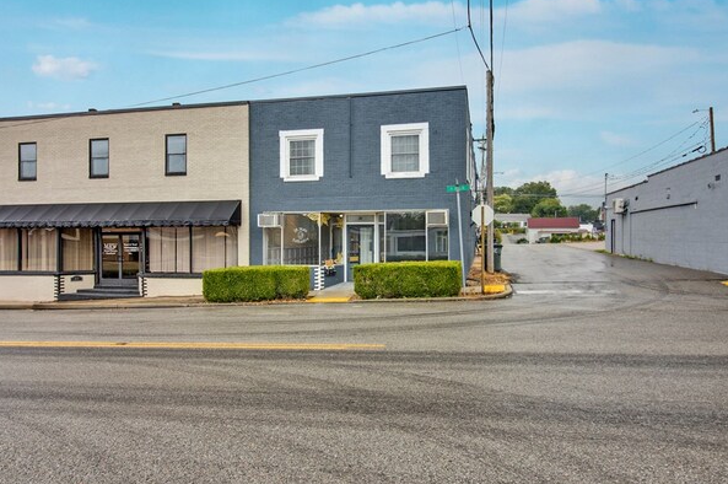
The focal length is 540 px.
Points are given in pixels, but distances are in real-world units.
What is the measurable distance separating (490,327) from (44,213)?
61.1ft

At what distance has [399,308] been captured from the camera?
13.8 meters

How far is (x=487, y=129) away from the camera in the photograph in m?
21.1

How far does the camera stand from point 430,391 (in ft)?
19.2

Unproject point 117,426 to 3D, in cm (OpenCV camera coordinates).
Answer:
(-226, 170, 495)

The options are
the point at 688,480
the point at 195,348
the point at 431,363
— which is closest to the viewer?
the point at 688,480

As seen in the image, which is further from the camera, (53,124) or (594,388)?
(53,124)

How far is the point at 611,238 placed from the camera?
4159 cm

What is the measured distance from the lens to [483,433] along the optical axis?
456 cm

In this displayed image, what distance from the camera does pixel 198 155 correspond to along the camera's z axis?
66.5 feet

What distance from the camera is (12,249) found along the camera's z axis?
22189mm

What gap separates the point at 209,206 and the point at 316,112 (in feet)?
17.1

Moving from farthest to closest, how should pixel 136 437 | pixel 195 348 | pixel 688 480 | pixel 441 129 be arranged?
pixel 441 129
pixel 195 348
pixel 136 437
pixel 688 480

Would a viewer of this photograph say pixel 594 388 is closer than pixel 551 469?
No

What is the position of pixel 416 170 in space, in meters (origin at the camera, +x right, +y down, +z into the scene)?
(1.81, -2.47, 18.54)

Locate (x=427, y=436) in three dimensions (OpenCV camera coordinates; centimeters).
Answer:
(53, 163, 451)

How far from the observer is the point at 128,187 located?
823 inches

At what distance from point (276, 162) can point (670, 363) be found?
15222 millimetres

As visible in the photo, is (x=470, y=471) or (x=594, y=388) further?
(x=594, y=388)

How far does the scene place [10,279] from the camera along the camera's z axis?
22.0 meters

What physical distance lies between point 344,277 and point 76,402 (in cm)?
1457

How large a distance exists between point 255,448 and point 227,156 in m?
16.9

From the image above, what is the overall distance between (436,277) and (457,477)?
39.2 feet
